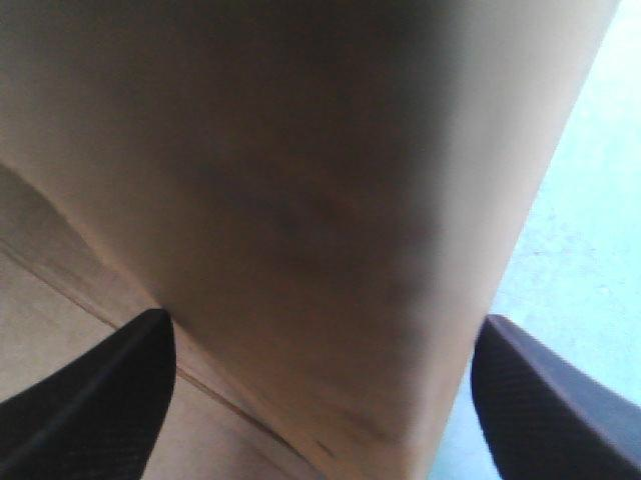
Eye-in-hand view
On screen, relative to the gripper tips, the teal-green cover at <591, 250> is higher.
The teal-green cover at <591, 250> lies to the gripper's right.
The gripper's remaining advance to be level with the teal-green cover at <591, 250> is 8.5 centimetres.
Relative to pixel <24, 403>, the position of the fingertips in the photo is higher.
